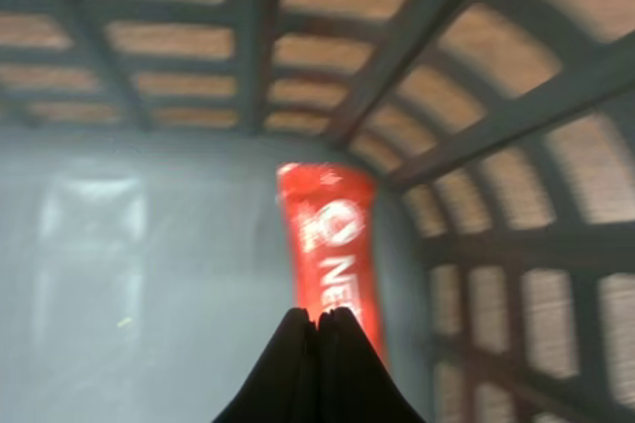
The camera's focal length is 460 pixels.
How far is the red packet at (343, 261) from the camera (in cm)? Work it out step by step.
Actual size: about 2.6 cm
Endpoints: (294, 265), (372, 259)
Size in pixels = sqrt((372 - 294)^2 + (265 - 259)^2) = 78 px
Distance from the camera = focal length * actual size / size in pixels = 460 * 2.6 / 78 = 15.3 cm
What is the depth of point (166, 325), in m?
0.154
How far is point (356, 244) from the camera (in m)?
0.155
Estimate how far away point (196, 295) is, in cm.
15.6
